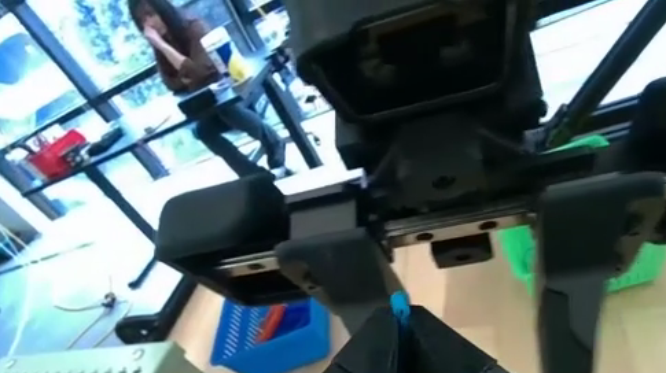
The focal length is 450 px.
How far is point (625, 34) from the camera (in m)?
0.40
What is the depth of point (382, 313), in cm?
10.1
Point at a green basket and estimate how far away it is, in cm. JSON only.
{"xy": [518, 240], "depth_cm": 37.7}
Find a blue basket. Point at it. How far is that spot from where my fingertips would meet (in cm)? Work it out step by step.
Where the fingertips would meet: pixel (396, 327), depth ≈ 11.0 cm
Blue basket: pixel (298, 347), depth ≈ 43.0 cm
Ahead = object depth − fingertip depth = 43.0 − 11.0 = 32.0 cm
Right of the fingertips ≈ -6.5 cm
Down from the fingertips ≈ 7.6 cm
Straight-line distance = √(ahead² + right² + down²) = √(32.0² + (-6.5)² + 7.6²) = 33.5 cm
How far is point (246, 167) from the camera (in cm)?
278.7
